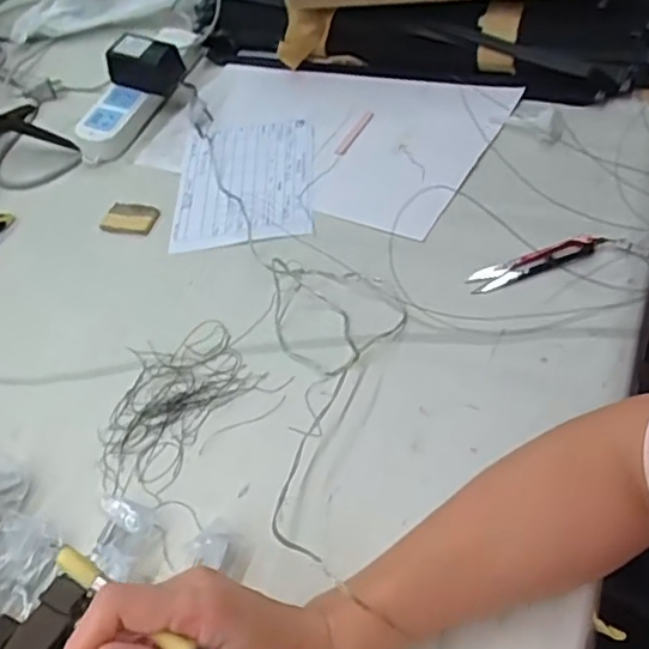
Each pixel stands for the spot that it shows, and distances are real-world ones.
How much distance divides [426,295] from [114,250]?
326 mm

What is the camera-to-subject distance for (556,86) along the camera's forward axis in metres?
0.777

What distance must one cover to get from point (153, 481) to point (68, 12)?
78.5 cm

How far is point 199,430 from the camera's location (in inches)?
21.54

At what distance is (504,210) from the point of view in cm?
67.8

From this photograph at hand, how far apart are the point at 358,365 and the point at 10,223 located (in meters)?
0.444

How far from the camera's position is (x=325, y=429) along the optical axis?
52.6 centimetres

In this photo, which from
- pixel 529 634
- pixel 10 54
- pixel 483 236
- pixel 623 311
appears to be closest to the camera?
pixel 529 634

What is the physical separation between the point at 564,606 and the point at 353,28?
2.270ft

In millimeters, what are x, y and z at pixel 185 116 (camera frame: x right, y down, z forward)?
(-162, -241, 836)

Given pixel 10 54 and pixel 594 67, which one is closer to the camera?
pixel 594 67

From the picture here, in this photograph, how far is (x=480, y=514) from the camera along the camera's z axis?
0.393 meters

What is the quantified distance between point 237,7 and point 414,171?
367mm

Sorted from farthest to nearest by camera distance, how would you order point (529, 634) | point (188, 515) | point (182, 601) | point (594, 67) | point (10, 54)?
point (10, 54) > point (594, 67) > point (188, 515) > point (529, 634) > point (182, 601)

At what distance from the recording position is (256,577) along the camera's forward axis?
1.513ft

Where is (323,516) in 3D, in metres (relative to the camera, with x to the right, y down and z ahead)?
(0.000, 0.129, 0.480)

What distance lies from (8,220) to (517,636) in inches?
25.41

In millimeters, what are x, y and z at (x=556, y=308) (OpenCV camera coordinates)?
(187, -13, 577)

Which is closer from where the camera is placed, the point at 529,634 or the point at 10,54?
the point at 529,634

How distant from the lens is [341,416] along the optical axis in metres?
0.533

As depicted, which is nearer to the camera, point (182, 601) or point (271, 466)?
point (182, 601)

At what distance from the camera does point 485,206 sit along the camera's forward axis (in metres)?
0.680

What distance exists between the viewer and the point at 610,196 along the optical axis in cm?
69.0
